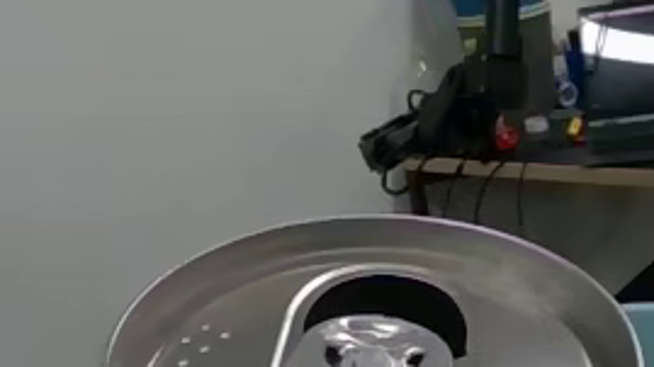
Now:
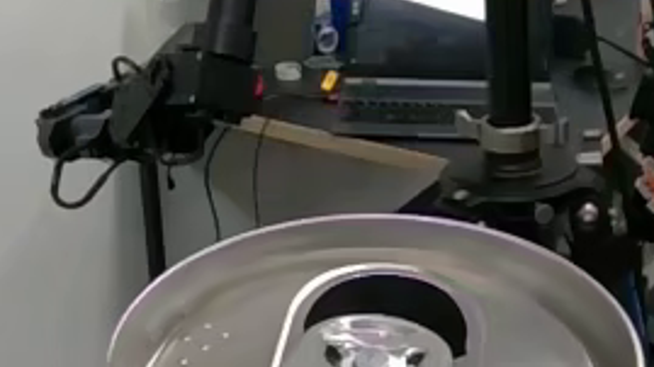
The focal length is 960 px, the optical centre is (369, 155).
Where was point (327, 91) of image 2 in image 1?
[573, 135]
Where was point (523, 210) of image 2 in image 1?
out of view
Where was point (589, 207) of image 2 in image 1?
out of view
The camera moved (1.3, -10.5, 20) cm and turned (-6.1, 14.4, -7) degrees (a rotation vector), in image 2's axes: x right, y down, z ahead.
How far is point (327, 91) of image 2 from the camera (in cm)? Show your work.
Same point in image 1: (573, 135)
Lens distortion: small
With the camera's turn undone = (573, 135) rotated by (6.1, -14.4, 7) degrees = (337, 43)
Parallax in y = 43 - 91 = -48 px
Pixels from centre = 43 - 155 = -112 px
Depth = (focal length * move down - pixels from centre * move ahead) / parallax = (960 * (-10.5) - (-112) * 20) / (-48) = (-10080 - (-2240)) / (-48) = -7840 / (-48) = 163.3 cm
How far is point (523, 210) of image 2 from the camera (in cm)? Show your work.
Same point in image 1: out of view, so can't triangulate
Depth ~ 66.1 cm
